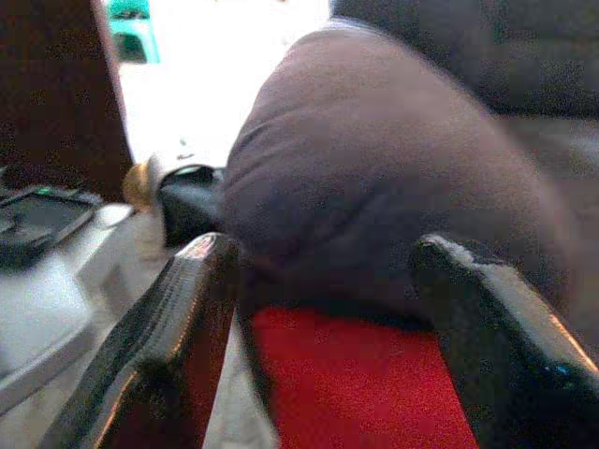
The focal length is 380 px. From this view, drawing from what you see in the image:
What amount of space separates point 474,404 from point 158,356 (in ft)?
0.20

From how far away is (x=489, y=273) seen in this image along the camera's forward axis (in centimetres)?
7.3

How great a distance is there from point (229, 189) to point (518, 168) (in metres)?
0.19

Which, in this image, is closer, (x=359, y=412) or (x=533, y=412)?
(x=533, y=412)

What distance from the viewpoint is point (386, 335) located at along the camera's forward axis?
25.6 centimetres

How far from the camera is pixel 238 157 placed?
0.25 meters

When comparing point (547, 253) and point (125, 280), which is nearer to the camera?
point (547, 253)

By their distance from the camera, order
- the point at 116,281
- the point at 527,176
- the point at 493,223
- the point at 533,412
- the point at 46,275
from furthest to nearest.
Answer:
the point at 116,281, the point at 46,275, the point at 527,176, the point at 493,223, the point at 533,412

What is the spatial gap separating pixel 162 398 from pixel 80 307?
14.39 inches

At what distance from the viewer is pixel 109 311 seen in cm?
59.5

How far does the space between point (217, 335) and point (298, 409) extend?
0.632 feet

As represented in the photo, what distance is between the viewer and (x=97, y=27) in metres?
0.86

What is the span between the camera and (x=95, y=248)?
1.575 ft

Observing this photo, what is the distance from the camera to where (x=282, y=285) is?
0.858ft

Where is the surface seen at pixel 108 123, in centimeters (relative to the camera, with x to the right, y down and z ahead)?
(-50.0, -25.4, 96.7)

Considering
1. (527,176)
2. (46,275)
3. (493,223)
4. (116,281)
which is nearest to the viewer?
(493,223)

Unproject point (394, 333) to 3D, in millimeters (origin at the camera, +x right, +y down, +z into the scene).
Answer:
(63, 76, 257)

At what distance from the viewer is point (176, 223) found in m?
0.94

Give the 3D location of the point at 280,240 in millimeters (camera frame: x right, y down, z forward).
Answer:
(-13, 11, 227)

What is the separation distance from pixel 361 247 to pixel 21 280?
342 mm

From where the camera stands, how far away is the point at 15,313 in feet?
1.10

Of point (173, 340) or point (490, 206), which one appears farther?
point (490, 206)

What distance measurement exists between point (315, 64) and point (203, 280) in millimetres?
300
